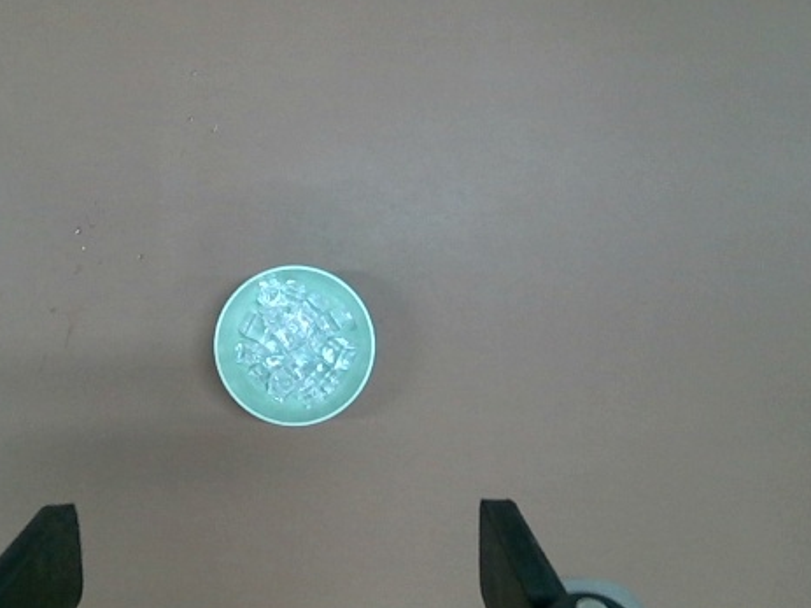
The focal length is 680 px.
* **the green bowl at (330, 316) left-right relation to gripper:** Right
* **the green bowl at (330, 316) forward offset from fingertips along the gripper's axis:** 43.4 centimetres
